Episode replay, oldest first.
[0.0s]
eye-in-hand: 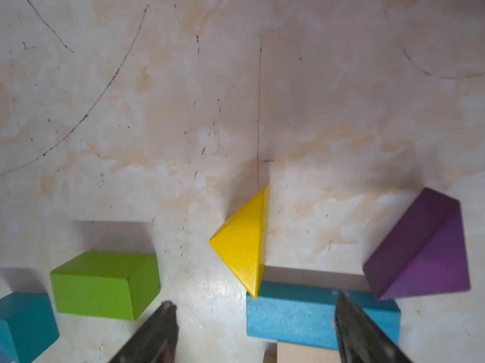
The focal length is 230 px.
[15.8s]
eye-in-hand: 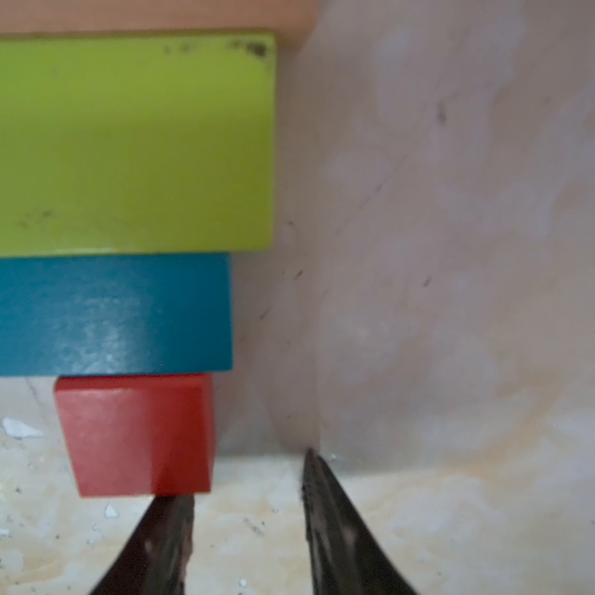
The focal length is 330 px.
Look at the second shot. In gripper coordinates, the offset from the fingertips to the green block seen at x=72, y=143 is 2.7 cm left, 8.3 cm up and 0.8 cm back.
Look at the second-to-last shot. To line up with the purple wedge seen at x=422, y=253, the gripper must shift right.
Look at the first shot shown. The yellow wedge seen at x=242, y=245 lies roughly 3.7 cm from the fingertips.
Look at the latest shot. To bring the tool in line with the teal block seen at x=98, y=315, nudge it left.
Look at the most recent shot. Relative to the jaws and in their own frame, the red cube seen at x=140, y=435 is 2.3 cm left, 3.0 cm up and 1.3 cm back.
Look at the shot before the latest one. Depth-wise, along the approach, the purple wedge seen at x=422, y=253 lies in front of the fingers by 2.3 cm.
